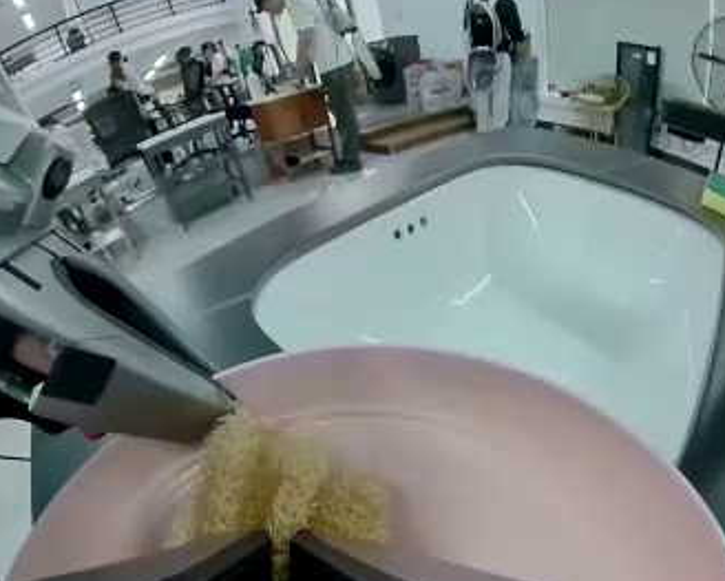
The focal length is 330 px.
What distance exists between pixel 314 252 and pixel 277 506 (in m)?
0.247

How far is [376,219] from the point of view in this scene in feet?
1.188

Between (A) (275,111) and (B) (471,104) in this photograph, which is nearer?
(A) (275,111)

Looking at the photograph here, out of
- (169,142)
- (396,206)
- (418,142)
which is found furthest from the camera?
(418,142)

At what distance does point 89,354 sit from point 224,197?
3.091 meters

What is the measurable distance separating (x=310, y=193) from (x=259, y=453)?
2777mm

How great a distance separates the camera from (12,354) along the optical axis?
6.3 centimetres

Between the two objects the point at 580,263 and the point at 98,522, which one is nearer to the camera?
the point at 98,522

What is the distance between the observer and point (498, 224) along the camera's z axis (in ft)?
1.465

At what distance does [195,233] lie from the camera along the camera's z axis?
2.423m

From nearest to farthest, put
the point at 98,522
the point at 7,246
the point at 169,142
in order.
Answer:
the point at 7,246, the point at 98,522, the point at 169,142

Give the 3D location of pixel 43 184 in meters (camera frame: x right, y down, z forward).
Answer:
(-0.109, -0.045, 0.088)

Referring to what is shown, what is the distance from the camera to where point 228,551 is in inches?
2.81

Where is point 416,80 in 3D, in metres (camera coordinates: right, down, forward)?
(0.676, -2.413, 3.770)

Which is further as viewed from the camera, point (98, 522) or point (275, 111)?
point (275, 111)

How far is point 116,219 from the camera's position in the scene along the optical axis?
7.518 feet

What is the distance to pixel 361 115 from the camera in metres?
3.769

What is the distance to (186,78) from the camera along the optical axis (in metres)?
2.709

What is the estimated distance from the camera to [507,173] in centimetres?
45.3

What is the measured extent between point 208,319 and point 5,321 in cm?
17.8

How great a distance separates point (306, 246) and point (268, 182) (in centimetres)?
303.5

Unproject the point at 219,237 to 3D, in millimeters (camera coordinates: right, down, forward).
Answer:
(-1009, -413, 2308)

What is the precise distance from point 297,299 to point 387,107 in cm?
432.4
